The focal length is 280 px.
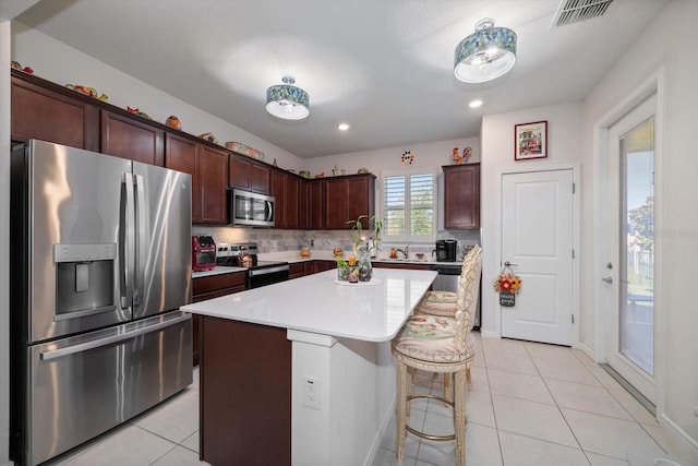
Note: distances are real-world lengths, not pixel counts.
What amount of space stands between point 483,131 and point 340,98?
6.01 ft

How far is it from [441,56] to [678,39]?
1427mm

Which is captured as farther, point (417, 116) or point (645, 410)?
point (417, 116)

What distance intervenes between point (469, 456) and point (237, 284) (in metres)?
2.50

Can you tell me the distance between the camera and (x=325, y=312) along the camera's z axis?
135 centimetres

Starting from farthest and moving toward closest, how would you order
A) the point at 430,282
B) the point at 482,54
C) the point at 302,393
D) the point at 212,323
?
the point at 430,282
the point at 482,54
the point at 212,323
the point at 302,393

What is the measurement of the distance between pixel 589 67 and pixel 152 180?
3729 millimetres

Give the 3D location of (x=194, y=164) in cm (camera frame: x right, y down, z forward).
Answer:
(-161, -72, 297)

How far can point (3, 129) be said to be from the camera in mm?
1436

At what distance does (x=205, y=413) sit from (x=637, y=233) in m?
3.38

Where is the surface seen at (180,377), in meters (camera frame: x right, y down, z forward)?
(-1.31, 1.12, 2.21)

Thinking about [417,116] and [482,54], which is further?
[417,116]

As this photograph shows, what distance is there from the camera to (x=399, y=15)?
6.31 feet

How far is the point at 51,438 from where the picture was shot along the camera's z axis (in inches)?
60.7

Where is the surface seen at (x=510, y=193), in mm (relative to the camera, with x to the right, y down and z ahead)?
(1953, -474, 3434)

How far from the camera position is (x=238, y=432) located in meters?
1.38

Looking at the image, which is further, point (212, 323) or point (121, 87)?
point (121, 87)

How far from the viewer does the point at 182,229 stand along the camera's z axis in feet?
7.47

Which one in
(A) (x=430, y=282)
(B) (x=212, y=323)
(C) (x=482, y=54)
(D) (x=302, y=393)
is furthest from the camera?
(A) (x=430, y=282)

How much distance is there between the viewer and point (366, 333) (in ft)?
3.46

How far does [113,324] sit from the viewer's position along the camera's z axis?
182 cm

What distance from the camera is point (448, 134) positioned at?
14.0ft

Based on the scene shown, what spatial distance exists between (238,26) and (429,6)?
1327mm
